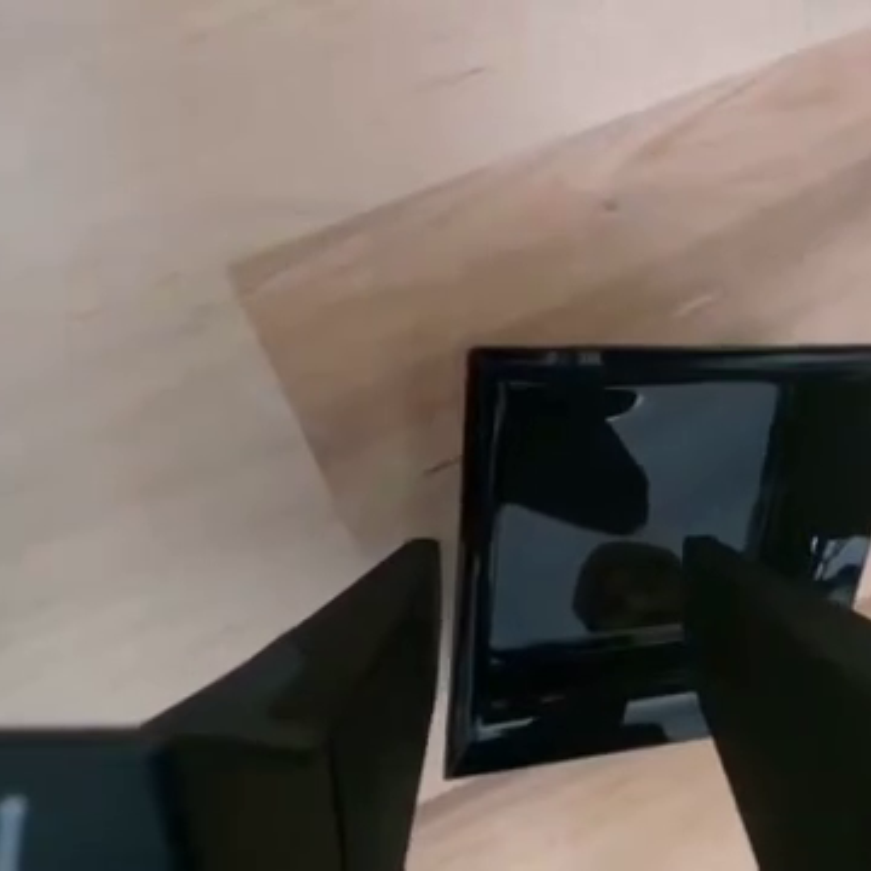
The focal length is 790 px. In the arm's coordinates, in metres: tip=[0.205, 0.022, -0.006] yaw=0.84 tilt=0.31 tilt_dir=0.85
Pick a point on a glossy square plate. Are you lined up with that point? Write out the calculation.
Glossy square plate: pixel (685, 523)
Where the gripper would land: (567, 578)
Error right in the image ≈ 0.013 m
Error up in the image ≈ 0.011 m
Image right, in the arm's axes = (cos(yaw), sin(yaw)) = (cos(0.84), sin(0.84)) = (0.667, 0.745)
Image up, in the arm's axes = (-sin(yaw), cos(yaw)) = (-0.745, 0.667)
Move = error right × image right + error up × image up = 0.013 × (0.667, 0.745) + 0.011 × (-0.745, 0.667) = (0.000, 0.017) m
New position = tip + move = (0.205, 0.022) + (0.000, 0.017) = (0.205, 0.039) m
Distance to move = √(0.000² + 0.017²) = 0.017 m
Lined up (within 0.02 m)? 0.017 < 0.02, so yes
